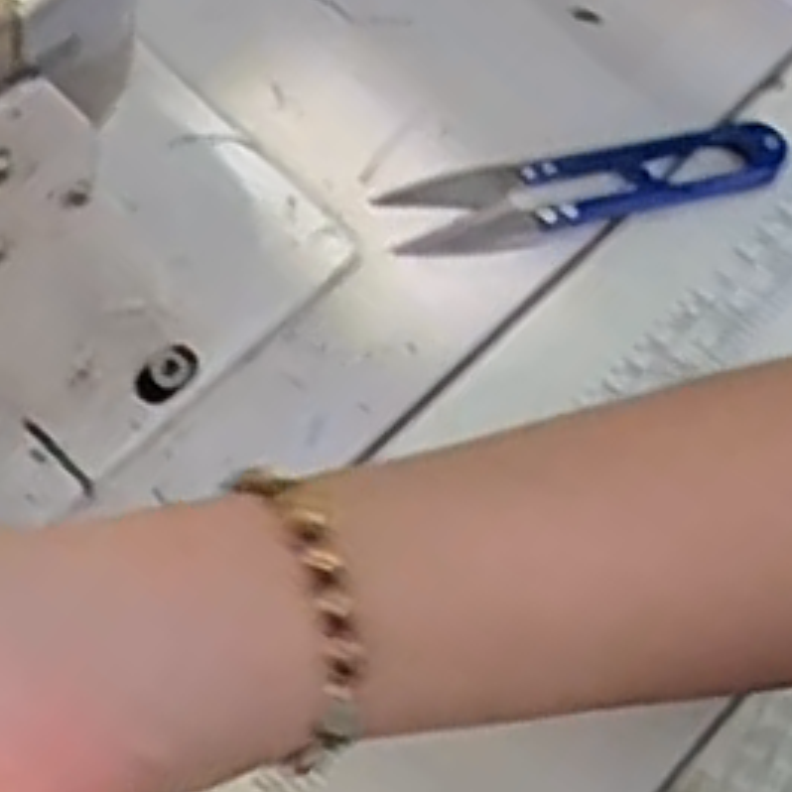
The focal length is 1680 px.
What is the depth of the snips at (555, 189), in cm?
48.1
